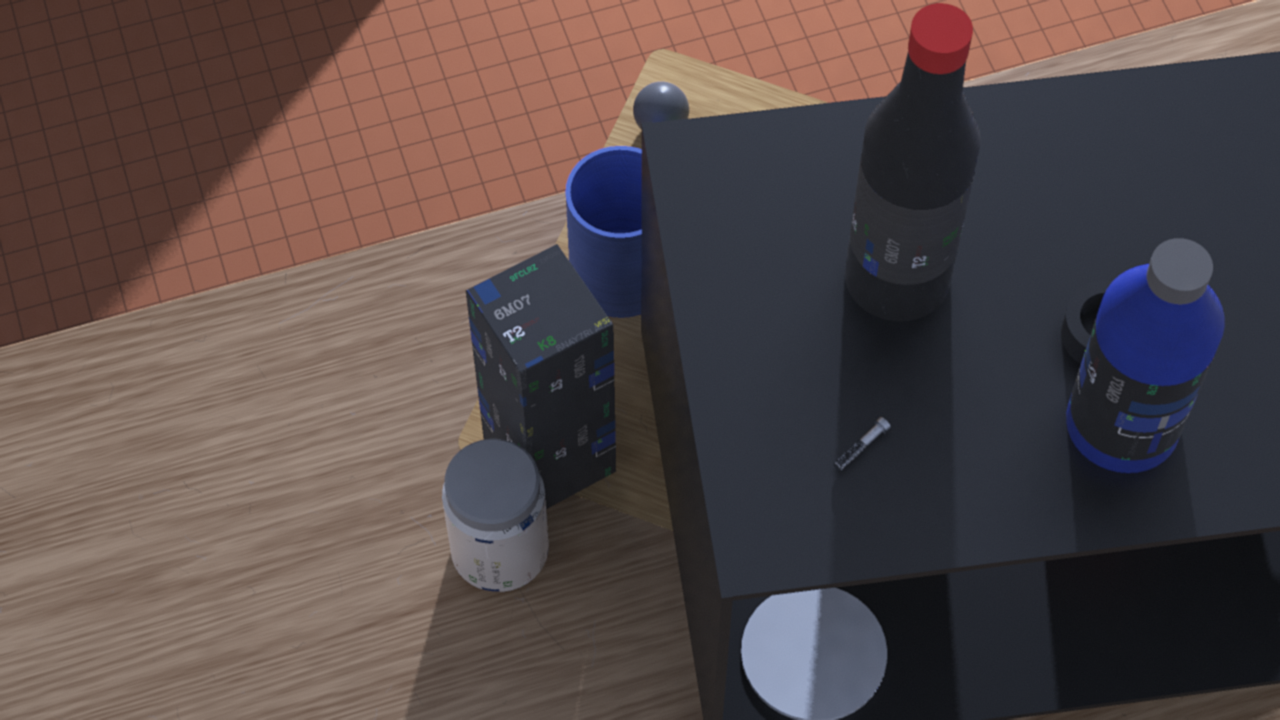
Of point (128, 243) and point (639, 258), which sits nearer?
point (639, 258)

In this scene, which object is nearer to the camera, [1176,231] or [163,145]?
[1176,231]

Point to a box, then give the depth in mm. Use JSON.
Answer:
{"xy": [546, 370], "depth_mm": 1419}

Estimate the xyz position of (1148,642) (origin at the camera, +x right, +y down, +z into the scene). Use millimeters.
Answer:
(320, 177, 1523)

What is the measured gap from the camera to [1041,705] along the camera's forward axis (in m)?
1.50

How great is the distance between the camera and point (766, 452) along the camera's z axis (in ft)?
4.33

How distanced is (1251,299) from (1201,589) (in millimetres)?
251

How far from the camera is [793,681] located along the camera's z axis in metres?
1.51

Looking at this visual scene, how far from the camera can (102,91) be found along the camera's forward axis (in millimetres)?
2595

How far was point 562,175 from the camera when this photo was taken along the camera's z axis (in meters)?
2.54

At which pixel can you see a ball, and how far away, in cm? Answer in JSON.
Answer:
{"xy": [660, 103], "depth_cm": 168.5}

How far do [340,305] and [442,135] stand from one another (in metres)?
0.94

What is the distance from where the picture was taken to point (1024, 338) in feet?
4.44

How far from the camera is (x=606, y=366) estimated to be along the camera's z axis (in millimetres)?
1458

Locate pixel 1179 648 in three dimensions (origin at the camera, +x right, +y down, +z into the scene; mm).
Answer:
(339, 181, 1521)

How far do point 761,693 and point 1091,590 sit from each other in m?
0.22

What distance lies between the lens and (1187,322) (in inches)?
47.21

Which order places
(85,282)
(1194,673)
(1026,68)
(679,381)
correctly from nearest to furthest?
(679,381) → (1194,673) → (1026,68) → (85,282)

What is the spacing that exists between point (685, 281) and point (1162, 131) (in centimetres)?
29.9
